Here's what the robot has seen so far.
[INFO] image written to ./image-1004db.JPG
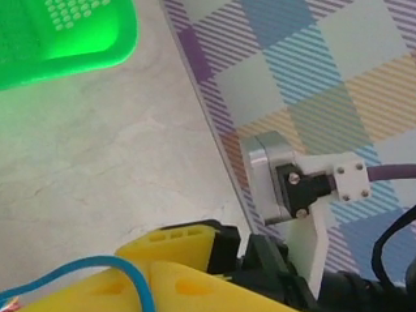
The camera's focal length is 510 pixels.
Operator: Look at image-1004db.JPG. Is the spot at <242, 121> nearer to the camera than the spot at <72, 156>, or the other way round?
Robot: The spot at <72, 156>
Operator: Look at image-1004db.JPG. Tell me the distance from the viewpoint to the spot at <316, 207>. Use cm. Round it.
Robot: Approximately 26 cm
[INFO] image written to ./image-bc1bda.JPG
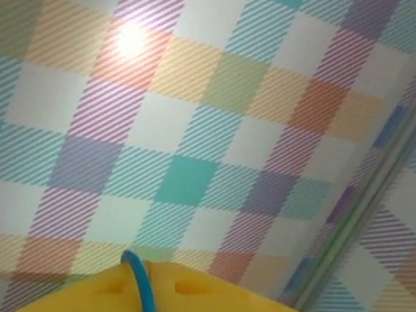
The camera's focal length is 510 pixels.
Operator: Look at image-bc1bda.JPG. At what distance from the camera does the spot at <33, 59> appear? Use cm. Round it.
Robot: Approximately 60 cm
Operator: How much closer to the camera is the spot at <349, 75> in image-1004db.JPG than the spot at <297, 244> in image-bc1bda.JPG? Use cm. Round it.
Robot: 35 cm
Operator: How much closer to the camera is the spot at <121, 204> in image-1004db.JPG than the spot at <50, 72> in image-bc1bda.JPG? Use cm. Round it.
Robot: 9 cm
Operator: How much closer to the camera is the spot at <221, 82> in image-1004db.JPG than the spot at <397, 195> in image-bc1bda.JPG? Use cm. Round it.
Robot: 21 cm
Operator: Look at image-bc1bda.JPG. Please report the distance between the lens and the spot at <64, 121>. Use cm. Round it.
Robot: Approximately 67 cm
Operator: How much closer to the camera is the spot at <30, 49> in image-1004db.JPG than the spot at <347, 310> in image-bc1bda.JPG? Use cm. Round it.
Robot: 56 cm
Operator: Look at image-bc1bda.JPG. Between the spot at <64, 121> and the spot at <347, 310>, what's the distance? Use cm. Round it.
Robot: Approximately 68 cm
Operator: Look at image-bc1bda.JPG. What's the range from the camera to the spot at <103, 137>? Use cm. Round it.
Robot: Approximately 71 cm
